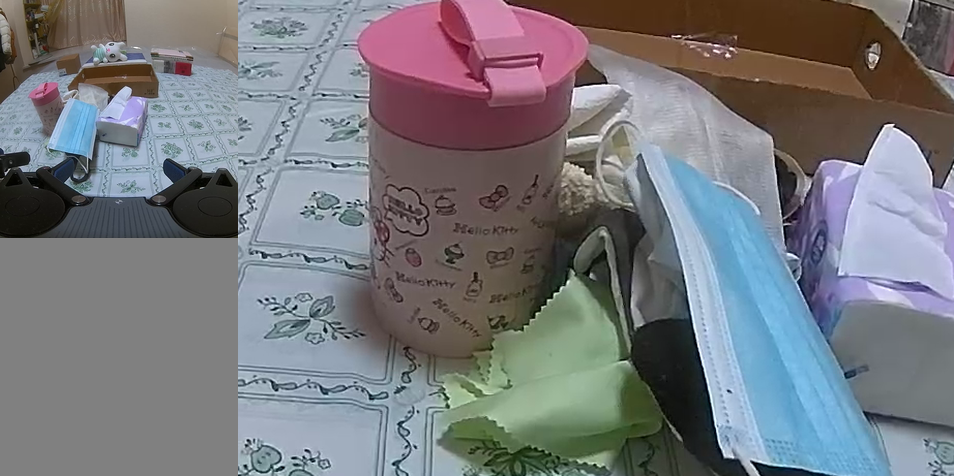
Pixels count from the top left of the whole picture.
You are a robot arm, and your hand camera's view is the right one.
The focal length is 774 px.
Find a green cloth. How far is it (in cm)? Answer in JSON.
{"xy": [553, 386], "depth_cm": 30.2}
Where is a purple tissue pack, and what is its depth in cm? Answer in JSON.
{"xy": [916, 282], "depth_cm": 32.3}
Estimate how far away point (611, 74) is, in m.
0.404
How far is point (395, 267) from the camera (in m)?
0.318
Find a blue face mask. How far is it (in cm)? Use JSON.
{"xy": [762, 324], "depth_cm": 28.5}
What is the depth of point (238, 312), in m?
0.324
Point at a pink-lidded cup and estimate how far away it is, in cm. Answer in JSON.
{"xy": [460, 182], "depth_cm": 28.4}
